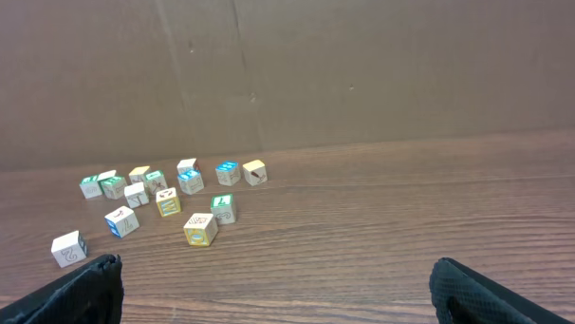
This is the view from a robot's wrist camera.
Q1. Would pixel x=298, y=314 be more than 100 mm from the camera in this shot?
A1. Yes

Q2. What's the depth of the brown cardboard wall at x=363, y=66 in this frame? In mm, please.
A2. 558 mm

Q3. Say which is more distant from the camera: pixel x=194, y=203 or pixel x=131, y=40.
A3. Pixel x=131, y=40

